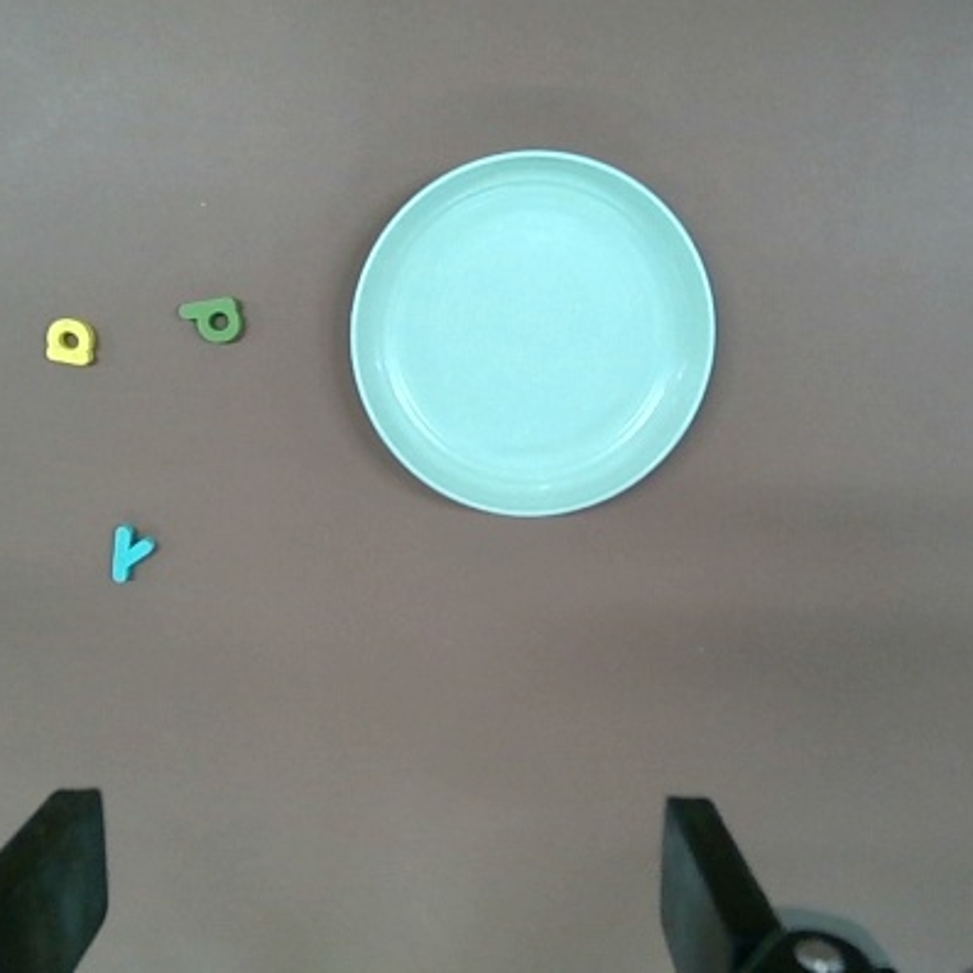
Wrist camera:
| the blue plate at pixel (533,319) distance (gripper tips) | 40.4 cm |
